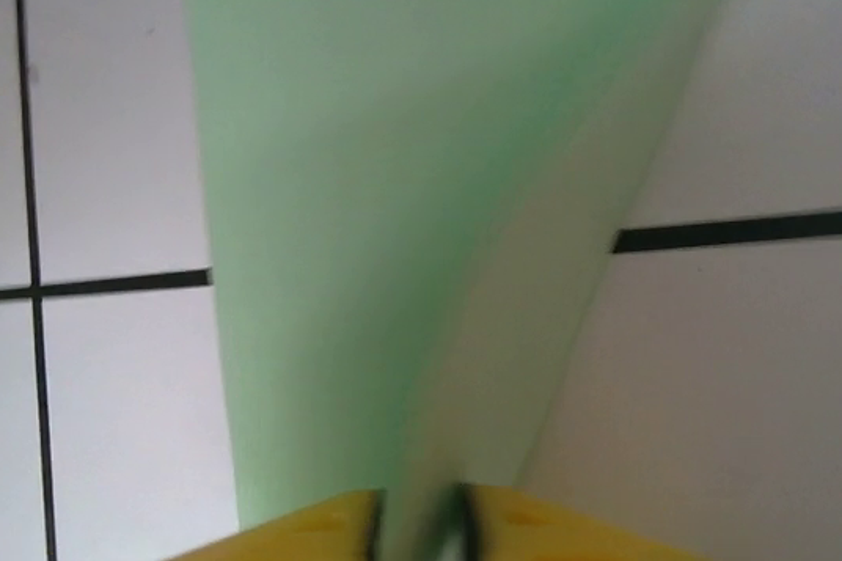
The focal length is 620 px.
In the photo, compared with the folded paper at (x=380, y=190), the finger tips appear lower.
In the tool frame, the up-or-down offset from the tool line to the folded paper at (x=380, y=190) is 3.7 cm up.
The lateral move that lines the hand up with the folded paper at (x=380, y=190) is 0.8 cm to the left.
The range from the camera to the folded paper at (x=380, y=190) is 11.7 cm.
